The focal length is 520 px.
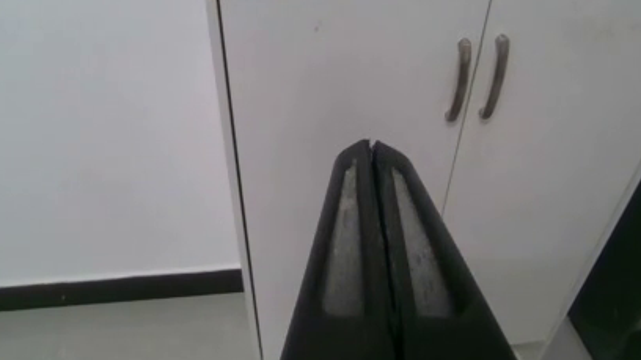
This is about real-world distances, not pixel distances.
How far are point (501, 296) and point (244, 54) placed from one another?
1.912 ft

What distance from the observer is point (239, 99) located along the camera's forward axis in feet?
1.670

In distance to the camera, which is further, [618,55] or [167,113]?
[167,113]

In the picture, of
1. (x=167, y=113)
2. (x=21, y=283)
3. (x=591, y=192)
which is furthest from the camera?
(x=21, y=283)

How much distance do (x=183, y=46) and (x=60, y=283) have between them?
0.625 meters

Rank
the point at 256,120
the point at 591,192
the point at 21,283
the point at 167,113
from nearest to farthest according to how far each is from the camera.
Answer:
the point at 256,120, the point at 591,192, the point at 167,113, the point at 21,283

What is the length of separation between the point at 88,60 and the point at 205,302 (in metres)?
0.594

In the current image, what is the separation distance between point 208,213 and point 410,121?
57.4 centimetres

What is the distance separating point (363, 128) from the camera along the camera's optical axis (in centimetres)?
56.0

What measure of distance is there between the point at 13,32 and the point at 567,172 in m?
0.799

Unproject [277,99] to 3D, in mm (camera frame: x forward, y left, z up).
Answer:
(518, 44, 81)

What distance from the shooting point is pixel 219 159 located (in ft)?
3.067

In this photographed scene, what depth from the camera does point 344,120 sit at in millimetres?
550

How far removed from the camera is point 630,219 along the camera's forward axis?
2.957 feet

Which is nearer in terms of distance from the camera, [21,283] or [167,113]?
[167,113]

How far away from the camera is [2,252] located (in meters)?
1.029

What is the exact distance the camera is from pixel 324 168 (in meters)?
0.590

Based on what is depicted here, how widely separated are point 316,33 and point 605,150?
1.338ft

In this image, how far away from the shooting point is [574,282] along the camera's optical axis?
0.815m

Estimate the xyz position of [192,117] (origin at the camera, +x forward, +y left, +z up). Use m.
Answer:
(0.872, 0.217, 0.107)

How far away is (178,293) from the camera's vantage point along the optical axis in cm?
115.0

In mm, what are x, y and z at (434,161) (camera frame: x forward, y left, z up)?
(611, -136, 23)

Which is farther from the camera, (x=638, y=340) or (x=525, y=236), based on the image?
(x=638, y=340)
